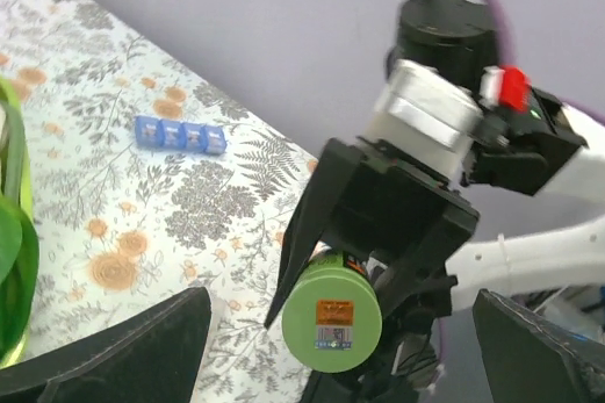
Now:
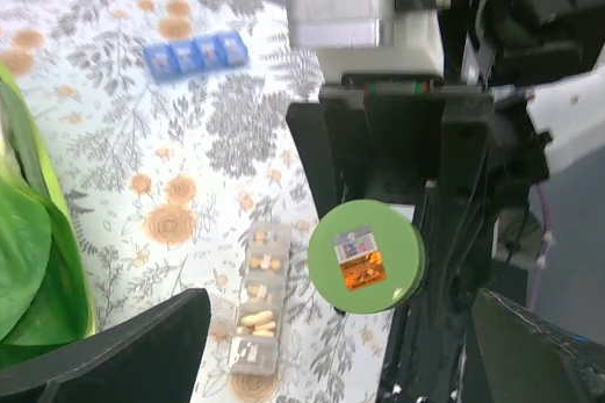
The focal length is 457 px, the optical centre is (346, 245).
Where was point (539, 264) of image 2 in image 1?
[429, 389]
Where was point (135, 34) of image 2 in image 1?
[131, 102]
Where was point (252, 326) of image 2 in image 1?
hidden
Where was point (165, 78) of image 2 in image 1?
[147, 146]
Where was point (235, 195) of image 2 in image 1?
[181, 262]
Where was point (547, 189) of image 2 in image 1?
[446, 325]
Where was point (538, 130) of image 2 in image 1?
[448, 273]
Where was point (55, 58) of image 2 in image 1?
[51, 99]
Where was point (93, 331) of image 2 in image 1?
[22, 346]
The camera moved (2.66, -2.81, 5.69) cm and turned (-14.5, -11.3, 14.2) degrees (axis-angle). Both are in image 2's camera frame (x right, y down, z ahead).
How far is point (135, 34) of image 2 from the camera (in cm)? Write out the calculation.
Match in image 1: (131, 102)
Lens distortion: small
Without the rotation = (131, 102) rotated by (14.5, 11.3, -14.2) degrees = (175, 31)
Disparity in x = 175 - 135 = 40 px
Pixels from centre = 175 - 346 = -171 px
Depth = (focal length * move right - pixels from centre * move ahead) / disparity = (457 * 2.66 - (-171) * 5.69) / 40 = (1215.62 - (-972.99)) / 40 = 2188.61 / 40 = 54.7 cm
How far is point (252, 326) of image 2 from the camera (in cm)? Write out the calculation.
Match in image 1: hidden, so can't triangulate
Depth ~ 40.9 cm
